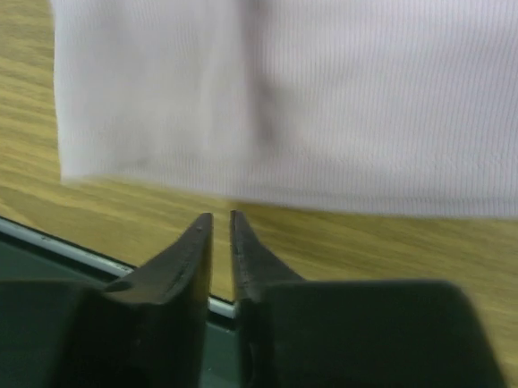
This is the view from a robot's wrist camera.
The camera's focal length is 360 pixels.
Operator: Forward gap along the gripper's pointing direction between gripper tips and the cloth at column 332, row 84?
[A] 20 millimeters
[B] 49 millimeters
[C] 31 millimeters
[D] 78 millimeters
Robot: [C]
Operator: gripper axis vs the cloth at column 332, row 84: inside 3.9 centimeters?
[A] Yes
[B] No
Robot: [B]
